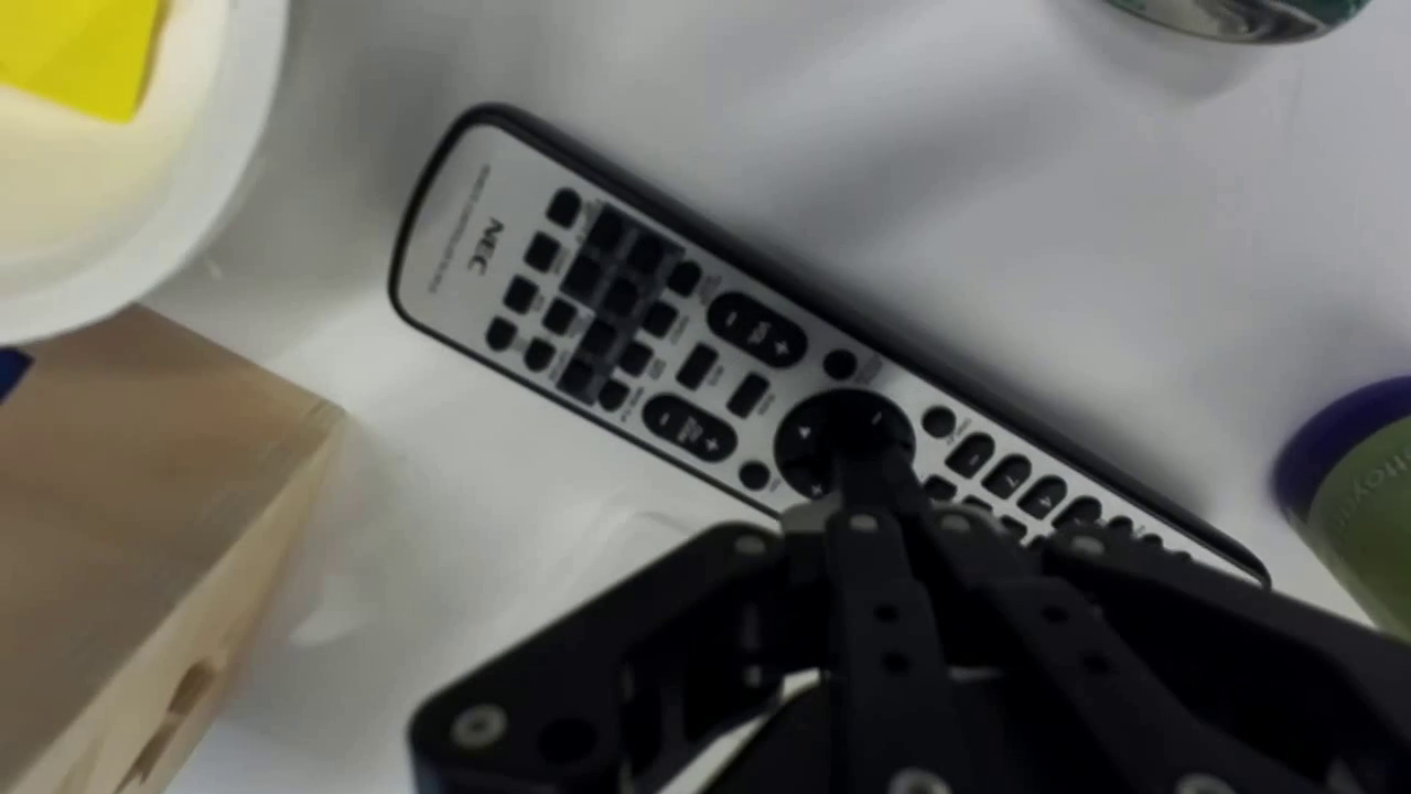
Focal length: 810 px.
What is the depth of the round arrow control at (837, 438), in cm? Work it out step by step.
True size ≈ 2.8 cm
Endpoints: (776, 464), (901, 411)
Size in the image = √((901 - 776)² + (464 - 411)²) = 136 px
Depth = focal length × true size / size in the image = 810 × 2.8 / 136 = 16.7 cm
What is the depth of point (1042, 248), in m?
0.168
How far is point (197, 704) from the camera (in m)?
0.214
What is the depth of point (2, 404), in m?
0.153
